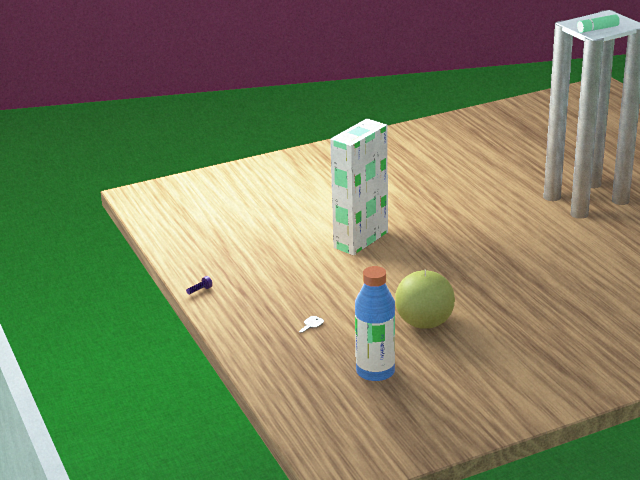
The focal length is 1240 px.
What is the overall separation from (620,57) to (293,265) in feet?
9.894

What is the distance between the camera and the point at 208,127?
13.725 ft

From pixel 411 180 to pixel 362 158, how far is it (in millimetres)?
295

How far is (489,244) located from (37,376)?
56.06 inches

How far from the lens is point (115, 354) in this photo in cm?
304.4

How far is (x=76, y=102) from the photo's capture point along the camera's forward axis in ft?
14.414

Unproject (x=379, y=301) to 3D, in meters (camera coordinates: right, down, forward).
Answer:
(0.077, 0.079, 1.601)

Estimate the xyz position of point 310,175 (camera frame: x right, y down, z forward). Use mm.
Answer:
(-17, -114, 2186)

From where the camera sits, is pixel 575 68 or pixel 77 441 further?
pixel 575 68

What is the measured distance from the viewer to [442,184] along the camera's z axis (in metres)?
2.141

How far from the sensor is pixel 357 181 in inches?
74.30

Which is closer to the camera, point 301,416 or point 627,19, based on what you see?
point 301,416

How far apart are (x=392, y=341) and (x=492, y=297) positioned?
0.249 metres

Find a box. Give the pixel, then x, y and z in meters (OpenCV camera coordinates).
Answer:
(359, 185), at (0.060, -0.083, 1.895)

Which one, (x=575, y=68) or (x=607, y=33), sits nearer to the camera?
(x=607, y=33)

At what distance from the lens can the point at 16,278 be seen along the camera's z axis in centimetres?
337.0

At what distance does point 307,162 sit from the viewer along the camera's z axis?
2231 millimetres

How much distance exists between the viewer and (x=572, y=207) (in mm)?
2022
